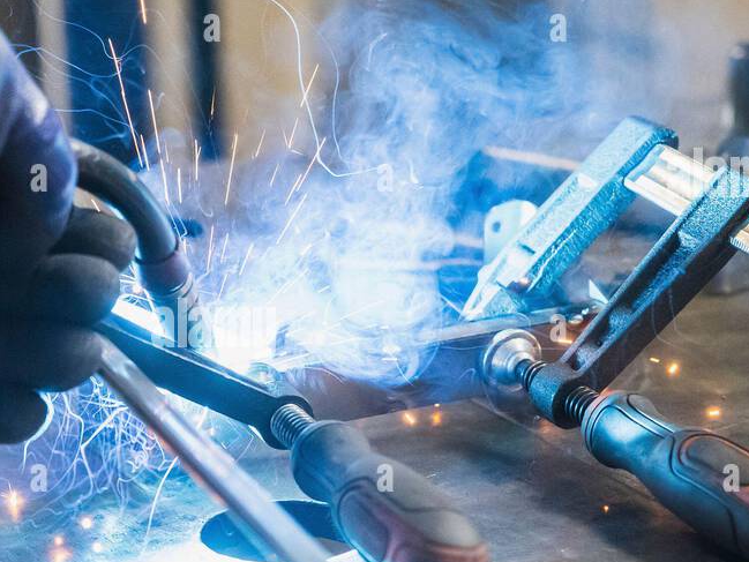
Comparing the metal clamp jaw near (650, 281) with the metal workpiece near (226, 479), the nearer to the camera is the metal workpiece.
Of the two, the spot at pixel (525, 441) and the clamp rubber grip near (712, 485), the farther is the spot at pixel (525, 441).
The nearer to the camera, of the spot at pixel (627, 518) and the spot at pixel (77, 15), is the spot at pixel (627, 518).
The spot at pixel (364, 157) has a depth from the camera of 1330 mm.
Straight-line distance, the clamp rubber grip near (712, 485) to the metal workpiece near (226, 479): 216 mm.
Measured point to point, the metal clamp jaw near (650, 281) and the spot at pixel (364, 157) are 323 mm apart.
